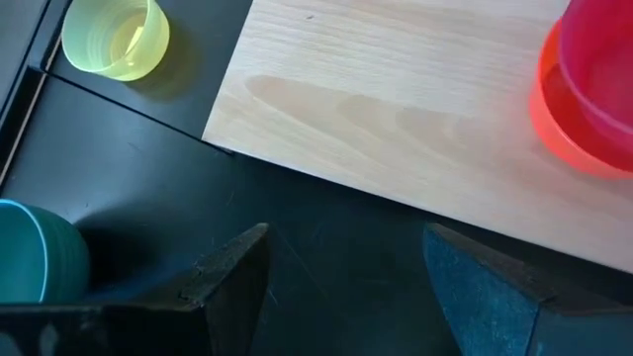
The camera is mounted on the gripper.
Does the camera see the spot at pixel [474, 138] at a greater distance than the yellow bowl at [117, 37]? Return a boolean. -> false
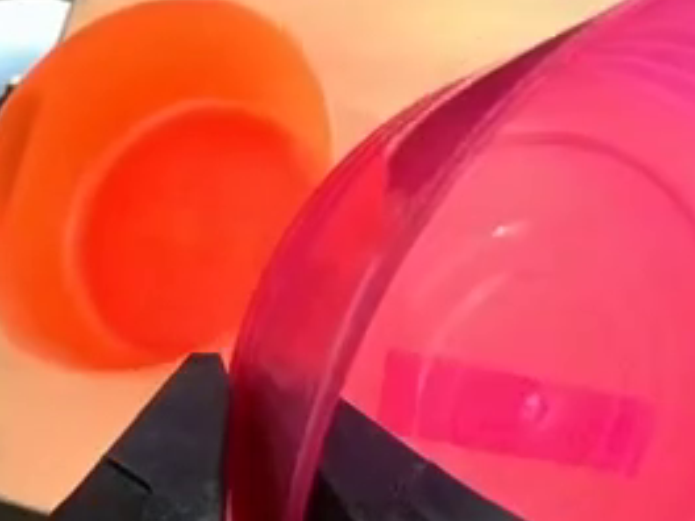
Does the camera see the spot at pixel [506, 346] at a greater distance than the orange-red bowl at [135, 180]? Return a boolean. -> false
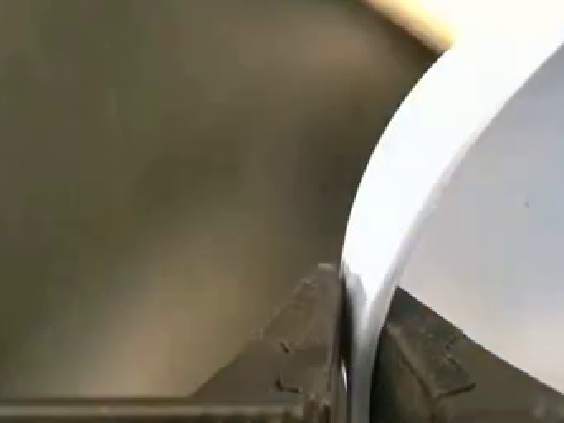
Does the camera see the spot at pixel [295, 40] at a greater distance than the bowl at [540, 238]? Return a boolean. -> true
